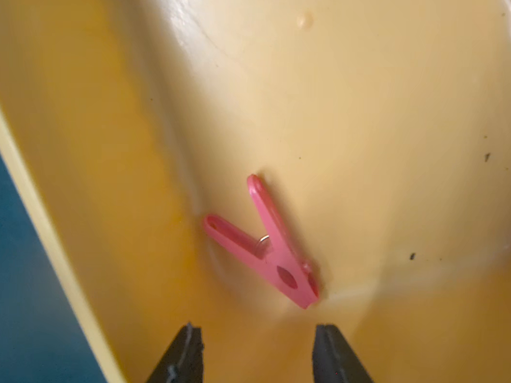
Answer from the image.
The distance from the fingertips to the red clothespin @ <271, 254> is 51 mm.
The distance from the fingertips to the shallow yellow plastic storage box @ <435, 51> is 117 mm.
